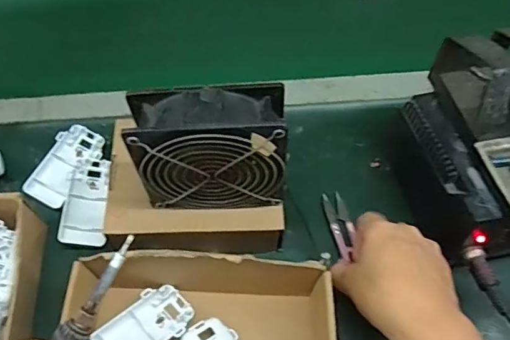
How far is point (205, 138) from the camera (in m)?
0.370
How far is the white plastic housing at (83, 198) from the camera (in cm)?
49.8
